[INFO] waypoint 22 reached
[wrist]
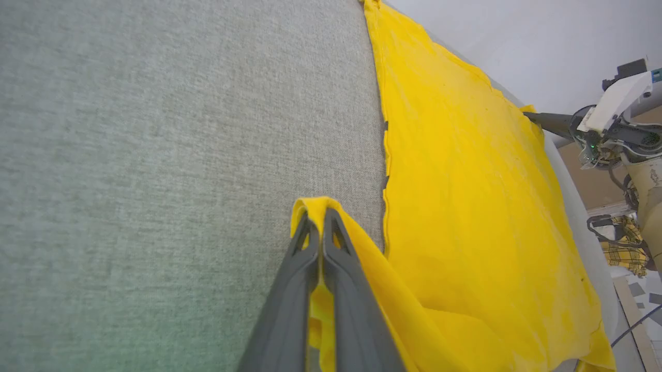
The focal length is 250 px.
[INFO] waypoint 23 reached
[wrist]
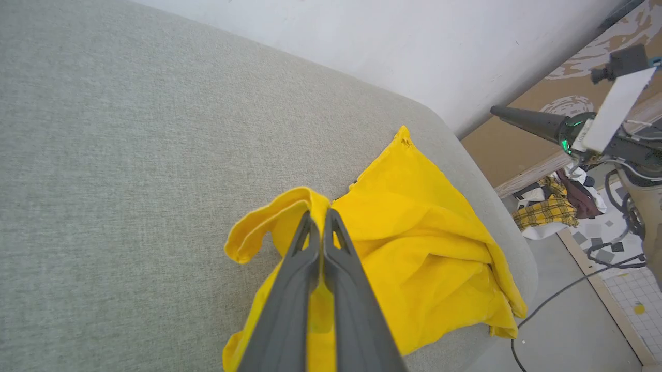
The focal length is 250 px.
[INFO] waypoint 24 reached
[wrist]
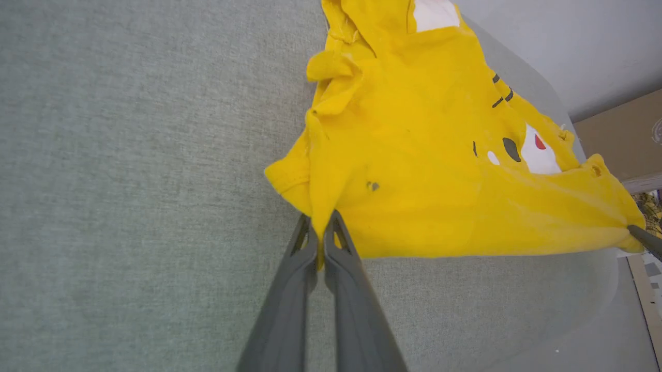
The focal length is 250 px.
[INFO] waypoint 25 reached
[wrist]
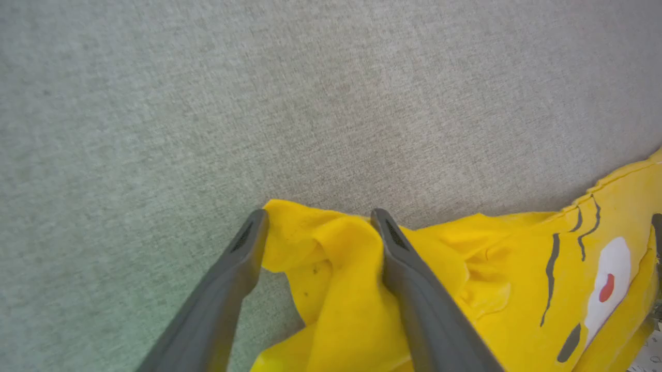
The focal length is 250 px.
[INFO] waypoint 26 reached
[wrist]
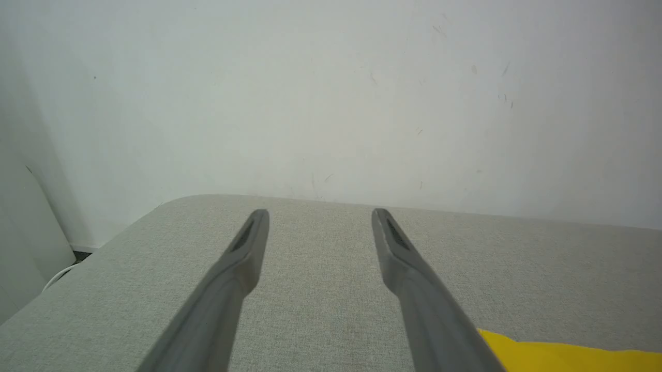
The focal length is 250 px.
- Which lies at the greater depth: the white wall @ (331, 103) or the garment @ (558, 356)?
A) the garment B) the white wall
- B) the white wall
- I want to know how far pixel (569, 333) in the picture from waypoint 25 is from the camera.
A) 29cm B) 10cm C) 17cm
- C) 17cm
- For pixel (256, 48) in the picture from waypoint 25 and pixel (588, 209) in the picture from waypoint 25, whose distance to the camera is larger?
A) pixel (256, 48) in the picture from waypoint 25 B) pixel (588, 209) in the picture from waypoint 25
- B) pixel (588, 209) in the picture from waypoint 25
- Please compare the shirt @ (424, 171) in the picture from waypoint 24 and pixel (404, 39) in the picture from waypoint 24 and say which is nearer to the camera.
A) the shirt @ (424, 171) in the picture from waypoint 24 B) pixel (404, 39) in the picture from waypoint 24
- A) the shirt @ (424, 171) in the picture from waypoint 24
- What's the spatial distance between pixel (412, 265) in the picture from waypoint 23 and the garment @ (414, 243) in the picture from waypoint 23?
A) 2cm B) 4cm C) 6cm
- A) 2cm
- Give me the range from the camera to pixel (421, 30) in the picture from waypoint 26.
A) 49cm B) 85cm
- A) 49cm
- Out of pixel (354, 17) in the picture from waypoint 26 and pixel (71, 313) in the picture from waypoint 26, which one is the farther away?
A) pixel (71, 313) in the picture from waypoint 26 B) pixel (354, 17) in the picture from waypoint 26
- B) pixel (354, 17) in the picture from waypoint 26
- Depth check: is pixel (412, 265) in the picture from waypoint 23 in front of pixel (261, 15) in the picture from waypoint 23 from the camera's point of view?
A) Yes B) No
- A) Yes
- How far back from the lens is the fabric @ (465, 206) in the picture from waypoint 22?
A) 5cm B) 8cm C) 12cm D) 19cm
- D) 19cm
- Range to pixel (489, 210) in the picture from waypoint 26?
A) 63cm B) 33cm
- A) 63cm
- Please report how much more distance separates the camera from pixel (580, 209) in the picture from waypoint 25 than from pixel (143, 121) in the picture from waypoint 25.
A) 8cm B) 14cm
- A) 8cm
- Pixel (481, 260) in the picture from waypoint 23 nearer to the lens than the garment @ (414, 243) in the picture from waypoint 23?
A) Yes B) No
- B) No
